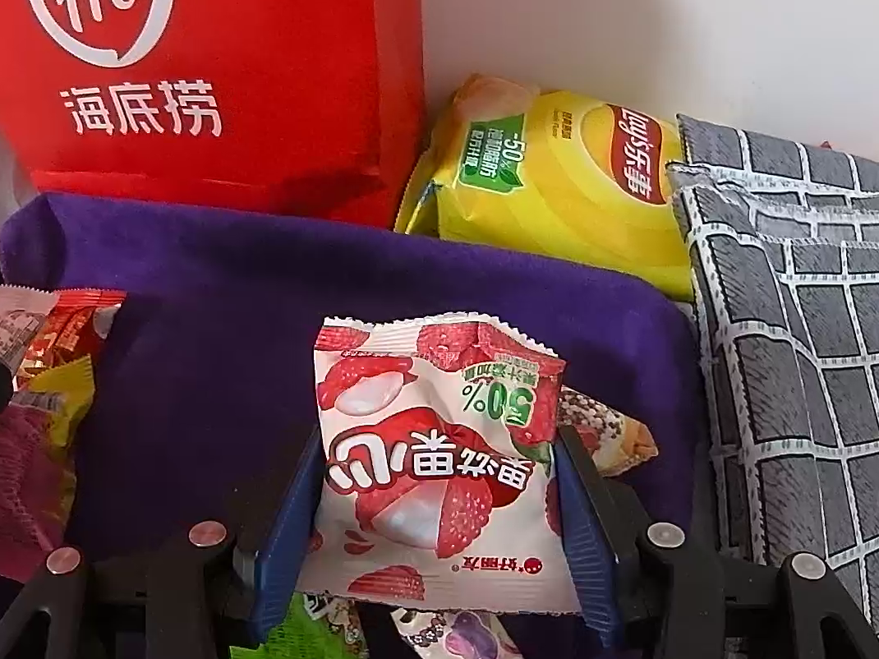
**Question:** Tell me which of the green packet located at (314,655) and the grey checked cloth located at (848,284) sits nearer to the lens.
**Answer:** The green packet

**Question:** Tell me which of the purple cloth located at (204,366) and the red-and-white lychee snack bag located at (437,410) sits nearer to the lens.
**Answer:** The red-and-white lychee snack bag

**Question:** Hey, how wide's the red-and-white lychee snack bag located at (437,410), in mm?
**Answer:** ~47 millimetres

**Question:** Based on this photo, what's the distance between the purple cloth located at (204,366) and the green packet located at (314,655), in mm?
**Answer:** ~132 millimetres

